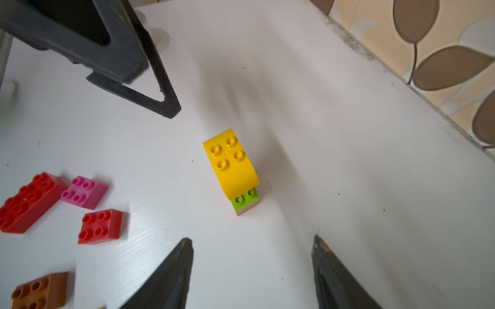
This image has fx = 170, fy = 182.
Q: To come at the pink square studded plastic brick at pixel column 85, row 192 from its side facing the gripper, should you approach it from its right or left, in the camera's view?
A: right
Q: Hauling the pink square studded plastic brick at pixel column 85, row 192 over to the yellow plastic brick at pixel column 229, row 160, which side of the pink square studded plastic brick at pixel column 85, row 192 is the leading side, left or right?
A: right
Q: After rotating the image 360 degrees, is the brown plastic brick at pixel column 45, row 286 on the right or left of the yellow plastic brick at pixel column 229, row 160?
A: left
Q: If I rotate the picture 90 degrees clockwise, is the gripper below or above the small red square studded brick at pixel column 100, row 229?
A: below
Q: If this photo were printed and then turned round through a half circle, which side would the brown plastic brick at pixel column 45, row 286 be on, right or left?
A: right
